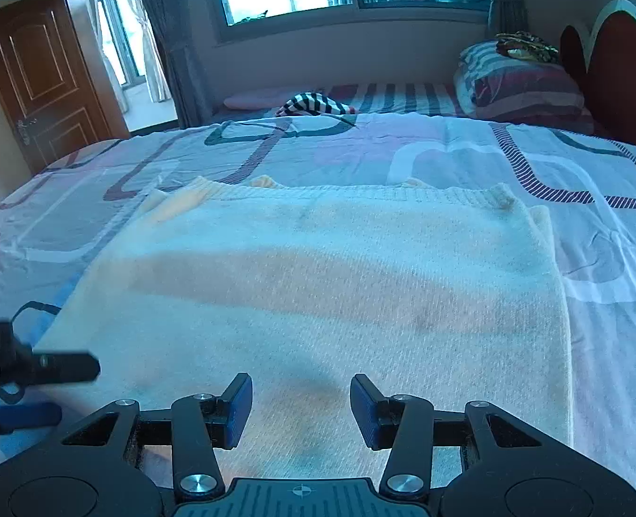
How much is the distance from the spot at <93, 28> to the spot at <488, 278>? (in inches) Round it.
about 129 in
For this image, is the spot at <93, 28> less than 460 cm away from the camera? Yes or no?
yes
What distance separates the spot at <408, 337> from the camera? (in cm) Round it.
about 20 cm
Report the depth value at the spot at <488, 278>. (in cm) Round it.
about 21 cm
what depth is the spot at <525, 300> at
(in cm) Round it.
about 19 cm
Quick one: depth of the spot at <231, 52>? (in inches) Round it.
about 74 in
